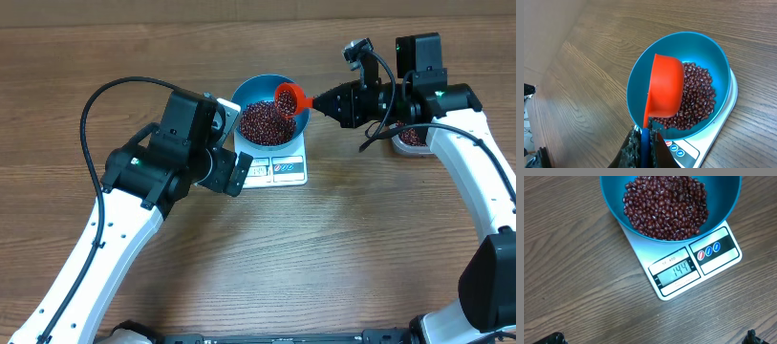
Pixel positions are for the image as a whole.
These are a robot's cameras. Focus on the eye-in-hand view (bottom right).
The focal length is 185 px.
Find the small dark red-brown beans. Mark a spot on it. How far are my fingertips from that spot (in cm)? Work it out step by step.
Where the fingertips would meet: pixel (654, 343), depth ≈ 9.5 cm
Small dark red-brown beans: pixel (666, 205), depth ≈ 25.5 cm
Ahead = object depth − fingertip depth = 25.5 − 9.5 = 16.0 cm
Right of the fingertips ≈ 1.5 cm
Down from the fingertips ≈ -13.5 cm
Distance = √(ahead² + right² + down²) = √(16.0² + 1.5² + (-13.5)²) = 21.0 cm
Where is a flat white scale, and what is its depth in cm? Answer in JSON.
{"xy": [724, 253], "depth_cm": 29.5}
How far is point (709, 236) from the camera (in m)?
0.29
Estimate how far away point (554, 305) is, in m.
0.30
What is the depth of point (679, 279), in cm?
29.1
